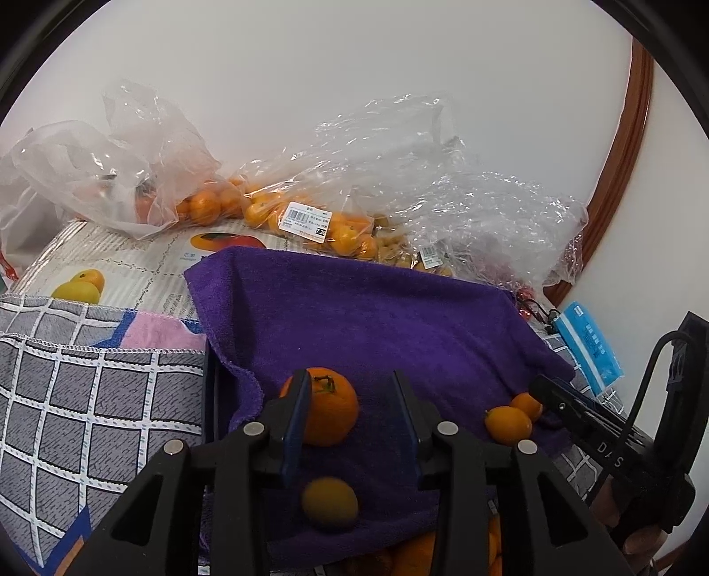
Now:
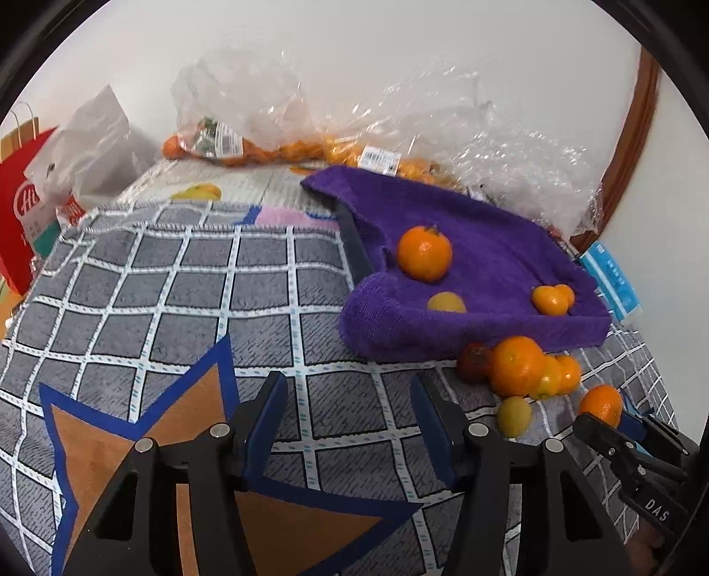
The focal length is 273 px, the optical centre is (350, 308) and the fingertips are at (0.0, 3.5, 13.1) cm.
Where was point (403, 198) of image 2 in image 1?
[320, 284]
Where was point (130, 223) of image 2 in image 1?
[13, 334]
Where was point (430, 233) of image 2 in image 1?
[322, 388]
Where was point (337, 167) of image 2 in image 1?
[230, 251]
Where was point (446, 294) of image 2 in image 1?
[331, 481]
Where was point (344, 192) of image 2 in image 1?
[215, 307]
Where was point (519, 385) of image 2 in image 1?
out of view
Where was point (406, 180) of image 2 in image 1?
[326, 260]
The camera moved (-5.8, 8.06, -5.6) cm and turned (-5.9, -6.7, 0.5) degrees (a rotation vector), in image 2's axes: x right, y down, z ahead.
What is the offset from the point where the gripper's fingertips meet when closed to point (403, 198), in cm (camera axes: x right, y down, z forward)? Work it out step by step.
Same point in image 1: (320, 284)
Lens distortion: too large to triangulate
Depth ≈ 28.5 cm
Right of the camera ≈ 6.0 cm
Down from the camera ≈ -12.4 cm
From the fingertips = (right, down, depth) - fingertips = (6.0, -12.4, 28.5) - (0.0, 3.5, 13.1) = (6.0, -15.9, 15.4) cm
Would the fingertips close on that exact spot? no
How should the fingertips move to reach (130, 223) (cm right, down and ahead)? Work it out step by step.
Same point in image 1: (13, 334)
Lens distortion: too large to triangulate
Depth ≈ 16.8 cm
Right of the camera ≈ -18.8 cm
Down from the camera ≈ -7.3 cm
From the fingertips = (right, down, depth) - fingertips = (-18.8, -7.3, 16.8) - (0.0, 3.5, 13.1) = (-18.8, -10.8, 3.7) cm
Would the fingertips close on that exact spot? no
